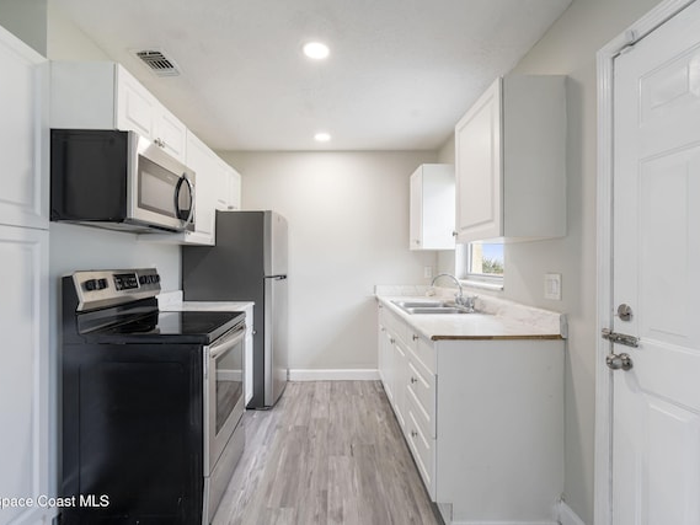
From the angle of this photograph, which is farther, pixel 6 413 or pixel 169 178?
pixel 169 178

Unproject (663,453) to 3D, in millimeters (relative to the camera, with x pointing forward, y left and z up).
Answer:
(1231, -1036, -631)

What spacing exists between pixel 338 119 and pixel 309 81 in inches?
25.9

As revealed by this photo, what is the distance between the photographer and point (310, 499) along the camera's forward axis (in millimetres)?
1906

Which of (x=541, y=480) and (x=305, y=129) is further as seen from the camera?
(x=305, y=129)

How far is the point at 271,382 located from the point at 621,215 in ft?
8.70

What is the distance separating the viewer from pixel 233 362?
2048mm

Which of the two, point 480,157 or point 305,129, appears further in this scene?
point 305,129

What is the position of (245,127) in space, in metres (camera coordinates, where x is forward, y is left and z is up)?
(3.12, 0.93, 1.19)

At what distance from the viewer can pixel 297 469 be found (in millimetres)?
2186

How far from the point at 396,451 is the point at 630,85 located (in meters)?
2.30

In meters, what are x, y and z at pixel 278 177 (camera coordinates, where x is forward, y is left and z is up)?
(3.81, 0.77, 0.91)

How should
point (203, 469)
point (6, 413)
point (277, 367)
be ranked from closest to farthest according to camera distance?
point (6, 413) < point (203, 469) < point (277, 367)

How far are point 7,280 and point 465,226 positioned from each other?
86.4 inches

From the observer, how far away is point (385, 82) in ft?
7.91

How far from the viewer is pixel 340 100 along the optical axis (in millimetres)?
2642

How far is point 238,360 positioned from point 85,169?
4.20ft

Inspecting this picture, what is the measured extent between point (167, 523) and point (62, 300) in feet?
3.58

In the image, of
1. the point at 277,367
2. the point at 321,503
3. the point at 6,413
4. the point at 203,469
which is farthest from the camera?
the point at 277,367

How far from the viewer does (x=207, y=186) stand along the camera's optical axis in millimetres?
2757

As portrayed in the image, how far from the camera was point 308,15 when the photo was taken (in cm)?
175

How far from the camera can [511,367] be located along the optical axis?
1726 mm

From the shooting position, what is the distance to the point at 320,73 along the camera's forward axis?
2265mm
